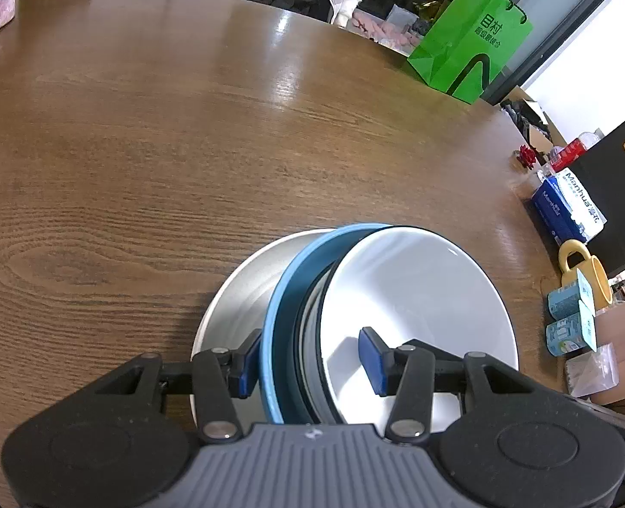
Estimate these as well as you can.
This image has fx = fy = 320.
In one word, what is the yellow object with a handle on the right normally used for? Drinking
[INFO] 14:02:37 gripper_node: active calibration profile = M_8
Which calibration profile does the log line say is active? Profile M_8
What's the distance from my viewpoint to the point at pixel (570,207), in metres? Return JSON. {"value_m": 0.448}
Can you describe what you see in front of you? My black gripper is at a set of nested bowls tipped on their side on a brown wooden table. Beyond the table there is a green paper bag, and along the right side are a yellow mug, two small blue containers, a blue and white box and other clutter.
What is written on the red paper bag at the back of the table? The paper bag is green, not red, and it has dark printed writing on it.
